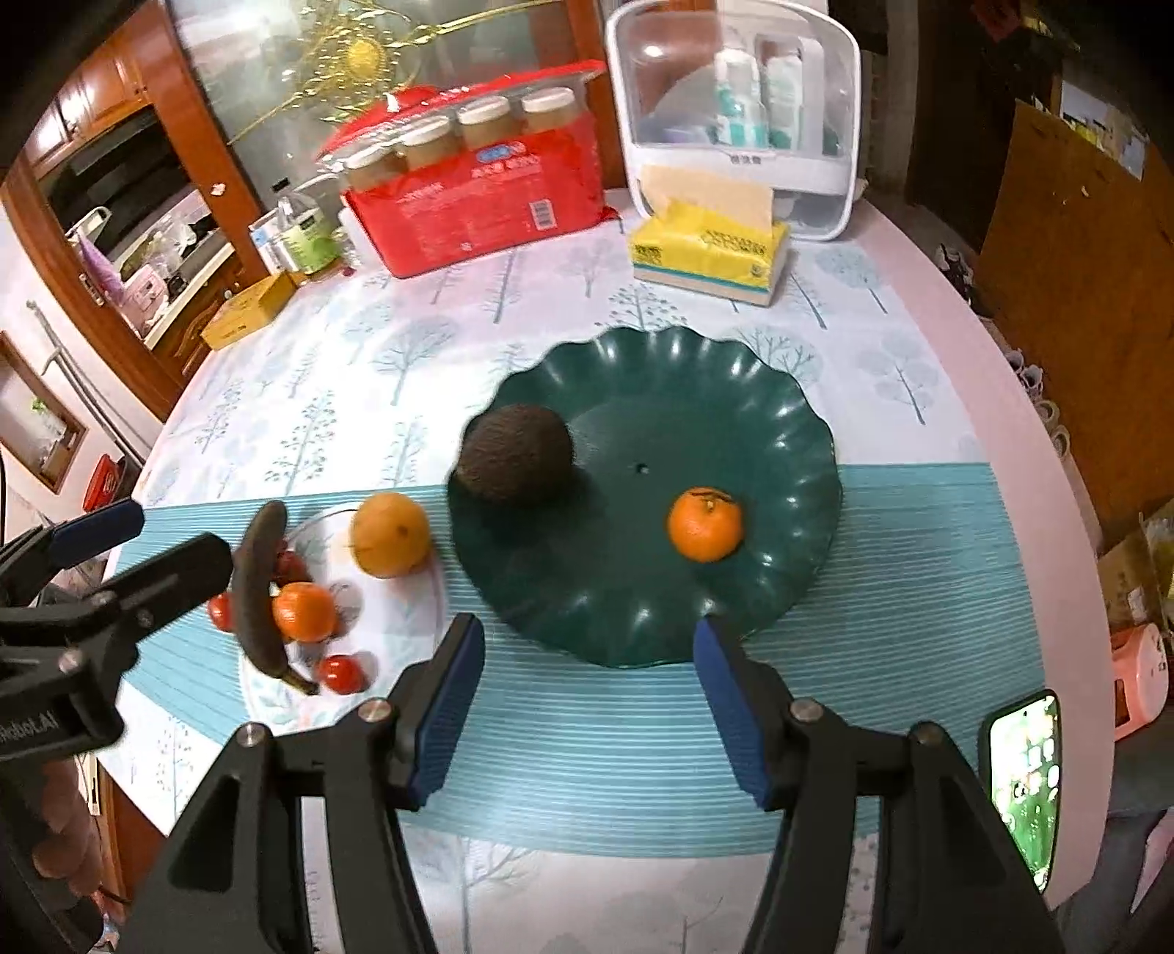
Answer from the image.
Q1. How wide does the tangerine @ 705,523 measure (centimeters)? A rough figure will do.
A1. 4 cm

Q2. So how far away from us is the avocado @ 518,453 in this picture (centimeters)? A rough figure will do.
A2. 24 cm

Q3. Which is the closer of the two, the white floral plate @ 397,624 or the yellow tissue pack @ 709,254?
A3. the white floral plate

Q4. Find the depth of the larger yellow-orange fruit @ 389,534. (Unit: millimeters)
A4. 243 mm

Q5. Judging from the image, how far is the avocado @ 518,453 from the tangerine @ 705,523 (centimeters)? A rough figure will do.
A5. 11 cm

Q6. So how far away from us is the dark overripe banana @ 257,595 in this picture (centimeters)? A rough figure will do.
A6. 23 cm

